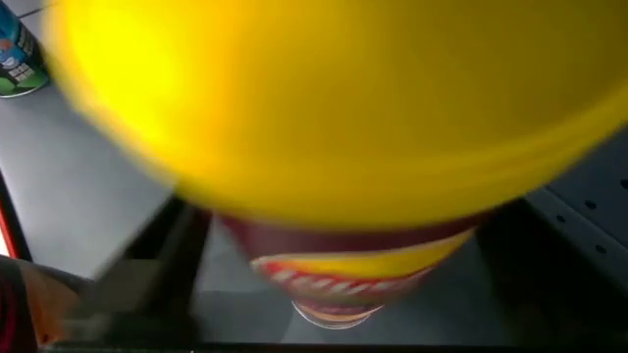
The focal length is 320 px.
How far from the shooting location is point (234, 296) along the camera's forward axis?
0.709 ft

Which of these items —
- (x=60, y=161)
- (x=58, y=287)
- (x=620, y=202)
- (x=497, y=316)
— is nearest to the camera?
(x=58, y=287)

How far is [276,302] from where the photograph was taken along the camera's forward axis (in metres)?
0.214

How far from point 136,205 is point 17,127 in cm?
15.4

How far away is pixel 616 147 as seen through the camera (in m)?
0.157

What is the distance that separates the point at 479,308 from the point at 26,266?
247mm

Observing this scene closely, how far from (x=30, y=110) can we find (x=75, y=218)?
14.1 centimetres

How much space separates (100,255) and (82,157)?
0.098m

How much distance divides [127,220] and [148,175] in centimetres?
4.1

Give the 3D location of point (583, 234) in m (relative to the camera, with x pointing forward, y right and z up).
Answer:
(0.198, 0.170, -0.037)

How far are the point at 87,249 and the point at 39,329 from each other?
0.131 metres

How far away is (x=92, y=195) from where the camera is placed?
0.258 m

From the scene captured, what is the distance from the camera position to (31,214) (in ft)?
0.817

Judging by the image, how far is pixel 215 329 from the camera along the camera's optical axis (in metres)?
0.206

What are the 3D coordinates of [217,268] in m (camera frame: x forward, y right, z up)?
(0.226, -0.066, -0.065)

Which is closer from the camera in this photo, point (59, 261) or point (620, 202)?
point (620, 202)

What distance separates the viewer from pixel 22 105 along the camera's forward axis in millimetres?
309

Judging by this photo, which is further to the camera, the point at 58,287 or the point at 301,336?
the point at 301,336

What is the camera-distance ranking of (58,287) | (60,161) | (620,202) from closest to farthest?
1. (58,287)
2. (620,202)
3. (60,161)

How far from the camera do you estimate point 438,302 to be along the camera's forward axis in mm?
212

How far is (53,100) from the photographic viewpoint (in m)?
0.313

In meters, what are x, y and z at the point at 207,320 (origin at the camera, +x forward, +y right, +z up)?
(0.209, -0.068, -0.094)
